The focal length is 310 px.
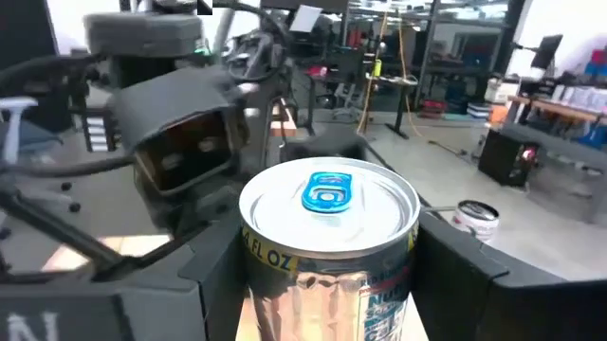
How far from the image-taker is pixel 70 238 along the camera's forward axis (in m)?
0.422

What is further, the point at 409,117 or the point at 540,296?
the point at 409,117

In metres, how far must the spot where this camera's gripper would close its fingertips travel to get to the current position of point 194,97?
0.083

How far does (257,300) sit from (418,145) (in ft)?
14.548

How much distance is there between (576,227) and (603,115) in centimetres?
90.5

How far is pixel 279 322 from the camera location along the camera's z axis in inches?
3.28

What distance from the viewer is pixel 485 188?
3037mm

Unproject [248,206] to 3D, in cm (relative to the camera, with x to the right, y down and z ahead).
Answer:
(-1.5, 1.1, 8.9)

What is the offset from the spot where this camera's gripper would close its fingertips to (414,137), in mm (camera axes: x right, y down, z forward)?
(1625, -445, 4332)

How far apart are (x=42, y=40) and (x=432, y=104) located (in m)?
4.982

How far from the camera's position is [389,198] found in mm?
93

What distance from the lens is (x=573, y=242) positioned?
7.343 feet

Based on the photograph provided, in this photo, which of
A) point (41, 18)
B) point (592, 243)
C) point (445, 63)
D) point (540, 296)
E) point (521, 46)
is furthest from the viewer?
point (445, 63)

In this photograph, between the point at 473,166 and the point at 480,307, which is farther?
the point at 473,166

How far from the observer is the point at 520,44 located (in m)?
3.965

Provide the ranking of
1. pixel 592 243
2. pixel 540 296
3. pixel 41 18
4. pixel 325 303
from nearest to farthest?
pixel 540 296 → pixel 325 303 → pixel 592 243 → pixel 41 18

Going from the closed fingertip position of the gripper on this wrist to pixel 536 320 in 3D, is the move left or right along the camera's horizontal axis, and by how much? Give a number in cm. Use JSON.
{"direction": "right", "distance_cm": 2.8}

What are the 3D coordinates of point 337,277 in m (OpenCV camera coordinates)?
(0.009, 0.027, 0.075)

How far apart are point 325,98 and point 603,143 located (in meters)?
3.124

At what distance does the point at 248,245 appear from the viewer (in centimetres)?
8.3

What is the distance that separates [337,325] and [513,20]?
5531 millimetres

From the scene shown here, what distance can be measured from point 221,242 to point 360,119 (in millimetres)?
4673

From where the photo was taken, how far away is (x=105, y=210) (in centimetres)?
203.8

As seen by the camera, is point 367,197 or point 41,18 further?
point 41,18

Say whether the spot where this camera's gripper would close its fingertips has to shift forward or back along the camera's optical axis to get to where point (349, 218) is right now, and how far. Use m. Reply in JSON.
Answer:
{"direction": "back", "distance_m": 0.024}

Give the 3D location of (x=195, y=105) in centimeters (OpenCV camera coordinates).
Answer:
(-4.7, -2.7, 13.7)

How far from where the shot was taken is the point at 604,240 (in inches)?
90.50
